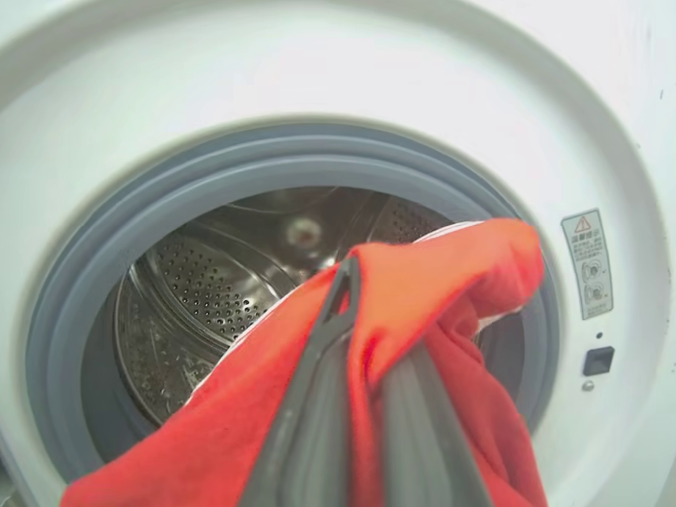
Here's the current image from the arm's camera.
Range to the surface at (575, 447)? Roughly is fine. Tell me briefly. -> About 282 mm from the camera.
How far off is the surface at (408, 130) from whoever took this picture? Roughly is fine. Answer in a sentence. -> I'd estimate 185 mm.
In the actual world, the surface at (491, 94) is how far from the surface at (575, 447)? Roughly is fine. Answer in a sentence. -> The distance is about 292 mm.
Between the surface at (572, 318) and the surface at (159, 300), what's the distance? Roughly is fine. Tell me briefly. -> Roughly 583 mm in a straight line.
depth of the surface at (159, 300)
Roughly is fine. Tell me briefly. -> Around 609 mm.
